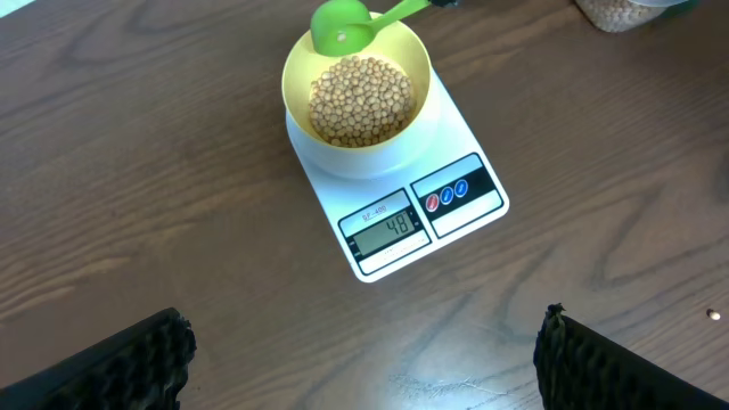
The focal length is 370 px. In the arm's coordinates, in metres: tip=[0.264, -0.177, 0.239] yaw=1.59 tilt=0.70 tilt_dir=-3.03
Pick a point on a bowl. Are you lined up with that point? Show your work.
Bowl: pixel (370, 161)
Spot straight below the gripper: (386, 306)
Gap right in the image ~ -0.012 m
Gap up in the image ~ 0.118 m
Image right, in the arm's axes = (cos(yaw), sin(yaw)) = (cos(1.59), sin(1.59)) = (-0.019, 1.000)
Image up, in the arm's axes = (-sin(yaw), cos(yaw)) = (-1.000, -0.019)
Move = gap right * image right + gap up * image up = -0.012 * (-0.019, 1.000) + 0.118 * (-1.000, -0.019) = (-0.118, -0.014) m
Goal = tip + move = (0.264, -0.177) + (-0.118, -0.014) = (0.146, -0.191) m
Length of the move = sqrt((-0.118)**2 + (-0.014)**2) = 0.119 m
Lined up (within 0.02 m)? 0.119 >= 0.02, so no
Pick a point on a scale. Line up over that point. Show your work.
Scale: pixel (399, 214)
Spot straight below the gripper: (386, 306)
Gap right in the image ~ 0.012 m
Gap up in the image ~ 0.080 m
Image right, in the arm's axes = (cos(yaw), sin(yaw)) = (cos(1.59), sin(1.59)) = (-0.019, 1.000)
Image up, in the arm's axes = (-sin(yaw), cos(yaw)) = (-1.000, -0.019)
Move = gap right * image right + gap up * image up = 0.012 * (-0.019, 1.000) + 0.080 * (-1.000, -0.019) = (-0.080, 0.010) m
Goal = tip + move = (0.264, -0.177) + (-0.080, 0.010) = (0.184, -0.167) m
Length of the move = sqrt((-0.080)**2 + 0.010**2) = 0.081 m
Lined up already (within 0.02 m)? 0.081 >= 0.02, so no
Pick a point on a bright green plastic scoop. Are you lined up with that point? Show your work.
Bright green plastic scoop: pixel (345, 29)
Spot straight below the gripper: (386, 306)
Gap right in the image ~ -0.023 m
Gap up in the image ~ 0.183 m
Image right, in the arm's axes = (cos(yaw), sin(yaw)) = (cos(1.59), sin(1.59)) = (-0.019, 1.000)
Image up, in the arm's axes = (-sin(yaw), cos(yaw)) = (-1.000, -0.019)
Move = gap right * image right + gap up * image up = -0.023 * (-0.019, 1.000) + 0.183 * (-1.000, -0.019) = (-0.183, -0.026) m
Goal = tip + move = (0.264, -0.177) + (-0.183, -0.026) = (0.081, -0.203) m
Length of the move = sqrt((-0.183)**2 + (-0.026)**2) = 0.185 m
Lined up (within 0.02 m)? 0.185 >= 0.02, so no
